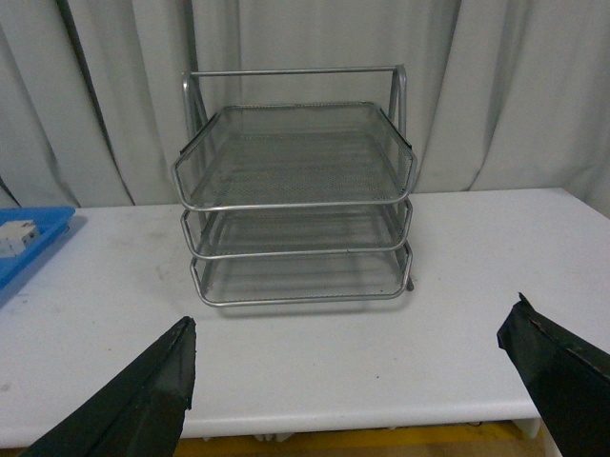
### Measure the spot at pixel x=293, y=338 to the spot at pixel x=471, y=395, straight line.
[1] 0.201 m
[2] 0.102 m
[3] 0.397 m
1

### What is the distance between the camera and the spot at pixel x=293, y=338?
[1] 0.131 m
[2] 0.244 m
[3] 0.456 m
[4] 0.851 m
3

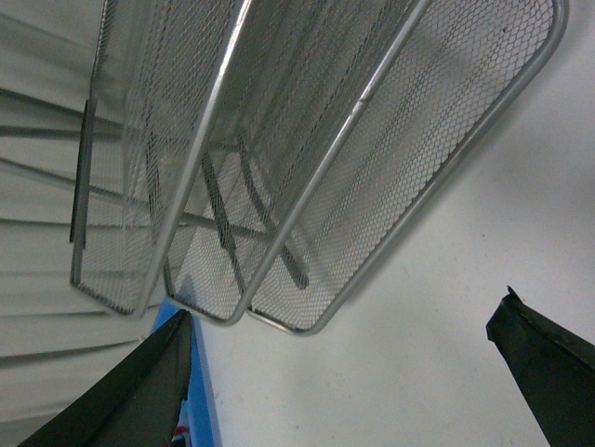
### Measure the spot at pixel x=416, y=17 to the spot at pixel x=219, y=292, straight line.
[1] 0.408 m
[2] 0.215 m
2

### What is the distance between the camera and the spot at pixel x=85, y=18?
[1] 0.376 m
[2] 0.662 m
1

